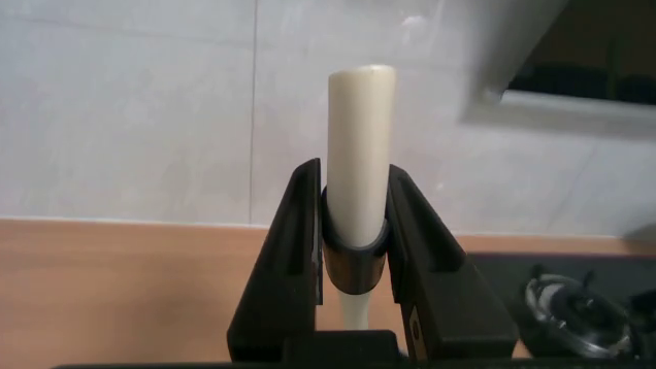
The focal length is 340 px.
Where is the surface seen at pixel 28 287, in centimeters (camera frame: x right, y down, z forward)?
(-48.7, 16.7, 53.2)

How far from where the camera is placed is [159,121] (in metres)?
0.653

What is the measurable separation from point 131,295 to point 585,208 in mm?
1044

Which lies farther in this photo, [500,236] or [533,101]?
[500,236]

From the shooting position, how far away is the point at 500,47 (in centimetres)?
65.2

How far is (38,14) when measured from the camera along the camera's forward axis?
534 millimetres

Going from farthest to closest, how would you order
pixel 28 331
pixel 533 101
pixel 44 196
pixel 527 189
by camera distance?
pixel 527 189 > pixel 44 196 > pixel 533 101 > pixel 28 331

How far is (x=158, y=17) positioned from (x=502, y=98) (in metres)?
0.625

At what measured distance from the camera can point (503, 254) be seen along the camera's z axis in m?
0.831

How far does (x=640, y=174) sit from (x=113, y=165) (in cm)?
116.5

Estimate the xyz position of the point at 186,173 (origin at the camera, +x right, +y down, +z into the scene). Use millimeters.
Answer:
(-307, -23, 723)

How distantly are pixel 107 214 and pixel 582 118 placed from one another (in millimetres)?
1072

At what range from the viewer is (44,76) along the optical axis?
1.908 feet

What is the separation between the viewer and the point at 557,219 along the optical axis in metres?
0.904

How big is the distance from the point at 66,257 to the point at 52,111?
27.0cm

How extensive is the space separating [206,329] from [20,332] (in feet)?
0.843

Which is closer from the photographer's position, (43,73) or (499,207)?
(43,73)

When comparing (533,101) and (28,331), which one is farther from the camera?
(533,101)

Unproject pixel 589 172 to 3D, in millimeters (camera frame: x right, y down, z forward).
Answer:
(628, -28, 801)

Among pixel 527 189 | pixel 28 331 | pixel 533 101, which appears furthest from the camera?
pixel 527 189

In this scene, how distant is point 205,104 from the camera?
0.650 m

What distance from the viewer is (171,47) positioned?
23.21 inches

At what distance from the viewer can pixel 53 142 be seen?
643 mm
